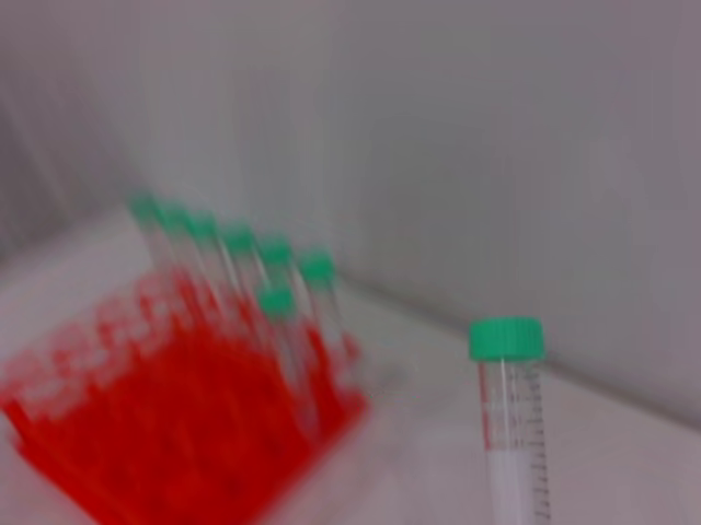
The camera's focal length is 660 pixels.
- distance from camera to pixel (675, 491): 0.407 metres
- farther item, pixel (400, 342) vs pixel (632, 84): pixel (400, 342)
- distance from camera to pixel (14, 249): 0.945 metres
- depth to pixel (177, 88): 0.611 metres
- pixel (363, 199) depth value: 0.532 metres
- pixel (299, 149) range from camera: 0.552 metres
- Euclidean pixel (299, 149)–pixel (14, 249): 0.592 metres
